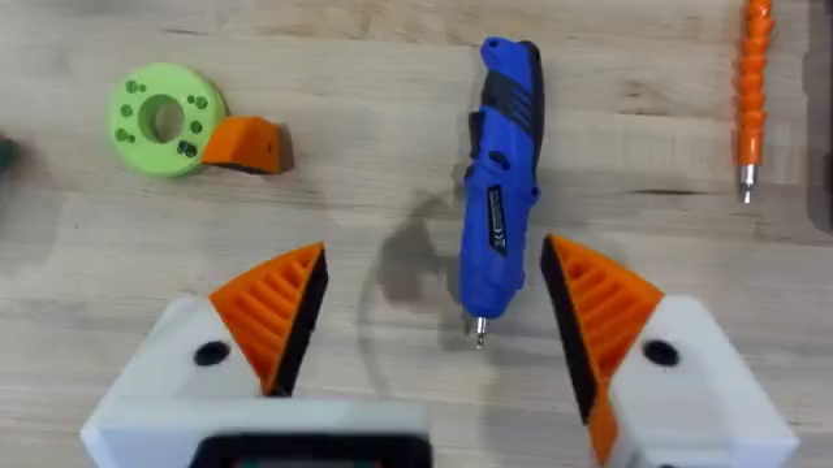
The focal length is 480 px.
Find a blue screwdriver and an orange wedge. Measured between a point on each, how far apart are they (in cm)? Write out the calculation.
Blue screwdriver: pixel (501, 207), depth: about 33.6 cm
Orange wedge: pixel (247, 143), depth: about 32.6 cm
Offset in the image plane: about 18.1 cm
Depth offset = 33.6 - 32.6 = 1.0 cm
Straight-line distance = sqrt(offset in the image plane^2 + depth offset^2) = sqrt(18.1^2 + 1.0^2) = 18.1 cm
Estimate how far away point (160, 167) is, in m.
0.373
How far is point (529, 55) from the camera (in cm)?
34.2
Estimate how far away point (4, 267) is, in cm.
40.1
